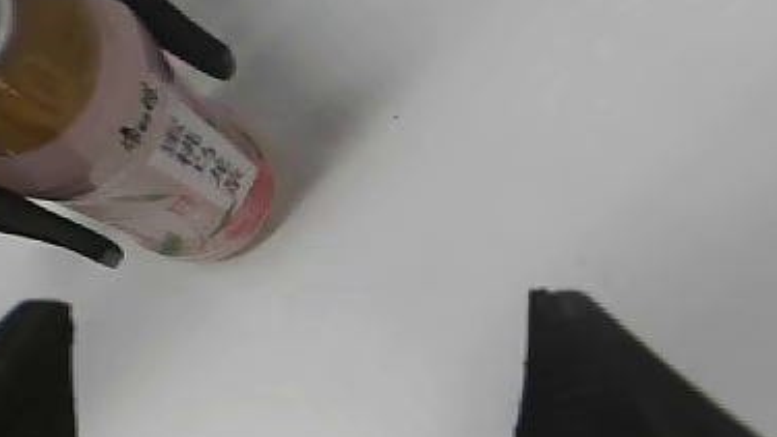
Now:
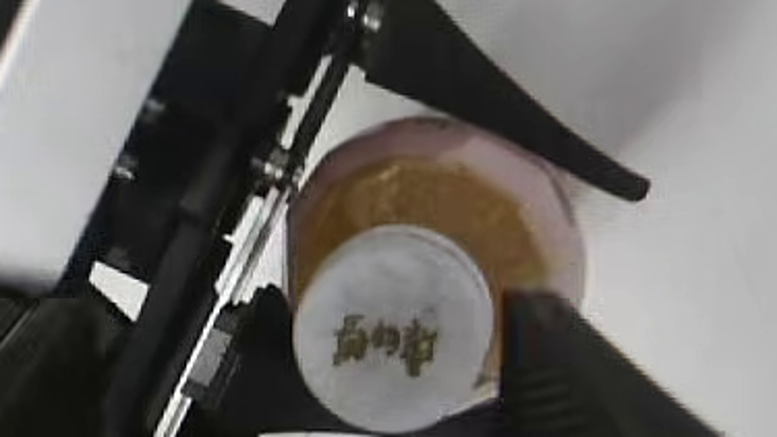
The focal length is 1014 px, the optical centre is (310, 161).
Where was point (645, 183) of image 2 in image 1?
[225, 47]
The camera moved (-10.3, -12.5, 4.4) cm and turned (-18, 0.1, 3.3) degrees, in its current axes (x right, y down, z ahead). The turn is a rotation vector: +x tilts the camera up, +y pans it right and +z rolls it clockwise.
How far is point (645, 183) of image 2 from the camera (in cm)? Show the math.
Same point in image 1: (225, 47)
Lens distortion: small
Corrected for the turn = (225, 47) rotated by (18, -0.1, -3.3) degrees = (199, -293)
Shift in y = -293 - 183 = -476 px
Pixels from centre = -293 - 161 = -454 px
Depth = (focal length · move down - pixels from centre · move ahead) / shift = (1014 · (-12.5) - (-454) · 4.4) / (-476) = (-12675 - (-1997.6)) / (-476) = -10677.4 / (-476) = 22.4 cm
